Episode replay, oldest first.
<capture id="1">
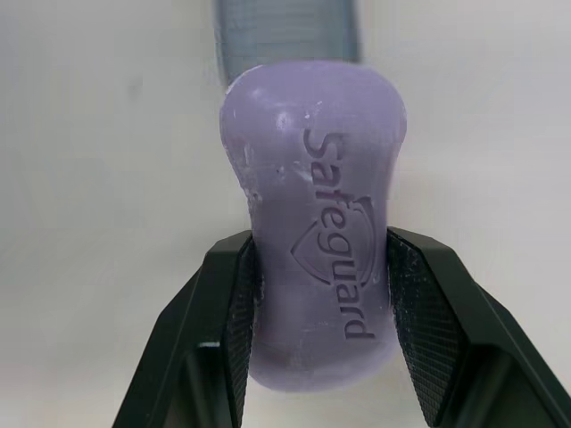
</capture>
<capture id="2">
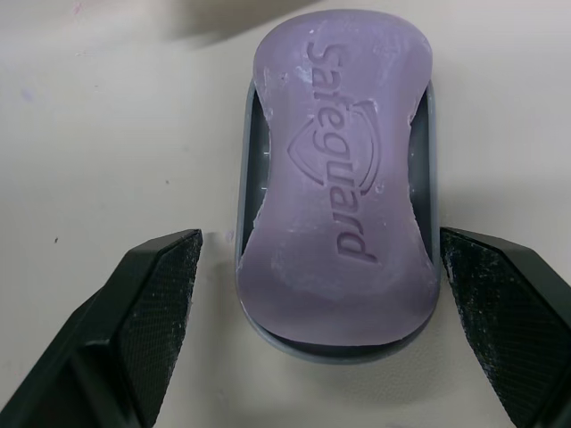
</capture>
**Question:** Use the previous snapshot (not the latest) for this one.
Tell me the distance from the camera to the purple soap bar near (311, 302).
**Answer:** Its depth is about 8.5 centimeters.

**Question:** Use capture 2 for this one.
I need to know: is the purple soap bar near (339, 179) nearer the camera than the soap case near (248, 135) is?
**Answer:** yes

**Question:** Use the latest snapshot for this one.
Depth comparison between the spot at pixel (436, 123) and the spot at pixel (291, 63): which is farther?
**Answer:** The spot at pixel (436, 123), by depth.

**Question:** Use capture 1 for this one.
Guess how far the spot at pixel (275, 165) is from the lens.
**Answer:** Somewhere near 8.1 centimeters.

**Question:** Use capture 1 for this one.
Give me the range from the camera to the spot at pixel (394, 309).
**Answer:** 8.7 centimeters or so.

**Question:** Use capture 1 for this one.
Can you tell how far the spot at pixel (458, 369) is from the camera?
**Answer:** 6.0 centimeters or so.

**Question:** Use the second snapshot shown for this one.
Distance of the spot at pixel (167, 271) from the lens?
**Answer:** Estimated at 7.6 centimeters.

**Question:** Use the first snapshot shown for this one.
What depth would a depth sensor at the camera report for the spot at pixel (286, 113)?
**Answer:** It's about 7.9 centimeters away.

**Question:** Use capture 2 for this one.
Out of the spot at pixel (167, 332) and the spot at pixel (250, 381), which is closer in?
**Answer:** The spot at pixel (167, 332) is the nearer one.

